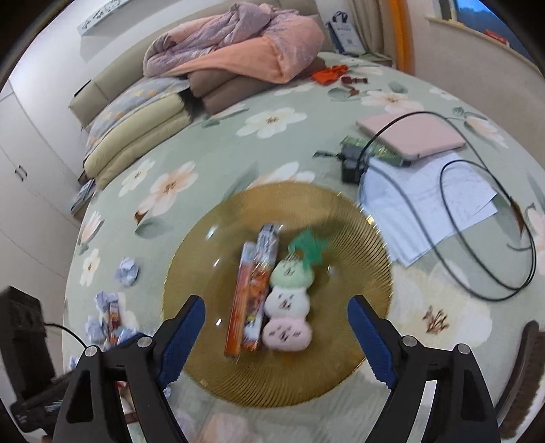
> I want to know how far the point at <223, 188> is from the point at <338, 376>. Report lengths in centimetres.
Roughly 38.8 cm in a straight line.
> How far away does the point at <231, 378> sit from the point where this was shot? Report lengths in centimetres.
Looks like 18.7 cm.
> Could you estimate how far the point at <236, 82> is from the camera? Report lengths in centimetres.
I'd estimate 65.9 cm.
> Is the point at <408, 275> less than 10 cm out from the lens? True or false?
False.
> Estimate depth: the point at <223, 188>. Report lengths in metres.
Somewhere near 0.420 m.
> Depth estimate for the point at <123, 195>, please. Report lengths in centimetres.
That's 60.9 cm.
